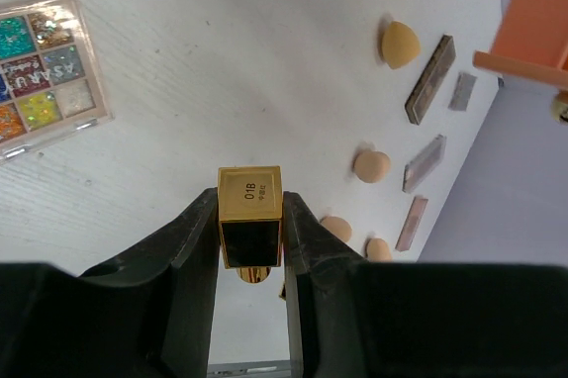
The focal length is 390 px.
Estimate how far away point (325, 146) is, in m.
0.426
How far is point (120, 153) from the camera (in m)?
0.251
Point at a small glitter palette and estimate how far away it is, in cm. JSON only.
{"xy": [29, 72], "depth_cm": 19.5}
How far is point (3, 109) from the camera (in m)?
0.192
